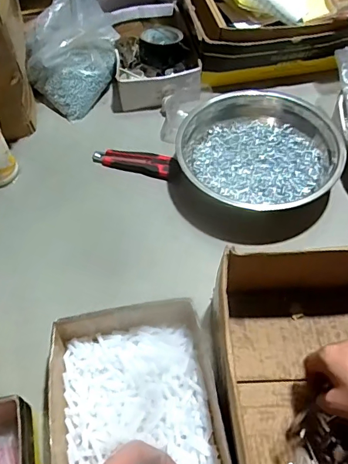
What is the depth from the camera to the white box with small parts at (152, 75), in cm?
86.1
